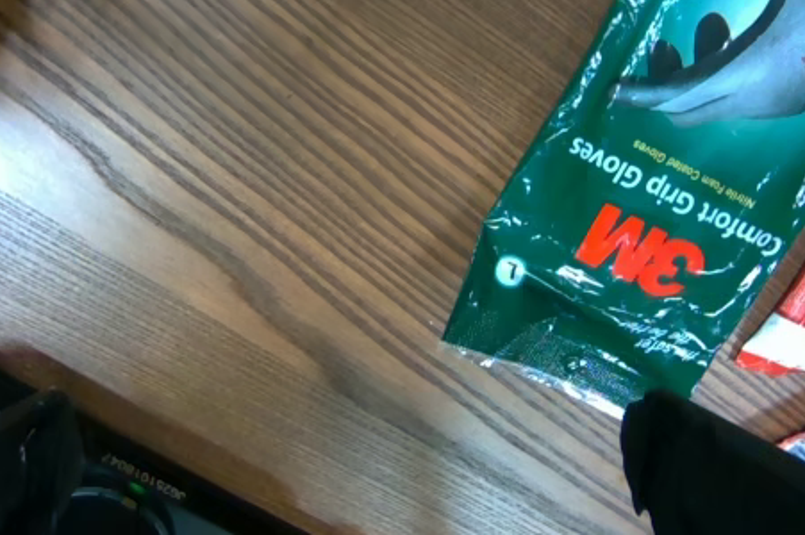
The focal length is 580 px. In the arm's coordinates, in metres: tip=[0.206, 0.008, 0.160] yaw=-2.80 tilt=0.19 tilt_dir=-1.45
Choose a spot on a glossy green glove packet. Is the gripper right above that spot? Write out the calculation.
Glossy green glove packet: at (754, 52)
Spot straight below the gripper: (341, 187)
Gap right in the image ~ 0.171 m
Gap up in the image ~ 0.063 m
Image right, in the arm's axes = (cos(yaw), sin(yaw)) = (cos(-2.80), sin(-2.80)) = (-0.942, -0.335)
Image up, in the arm's axes = (-sin(yaw), cos(yaw)) = (0.335, -0.942)
Move = gap right * image right + gap up * image up = 0.171 * (-0.942, -0.335) + 0.063 * (0.335, -0.942) = (-0.140, -0.117) m
Target = tip + move = (0.206, 0.008) + (-0.140, -0.117) = (0.066, -0.109) m
Length of the move = sqrt((-0.140)**2 + (-0.117)**2) = 0.182 m
Lined up (within 0.02 m)? 0.182 >= 0.02, so no
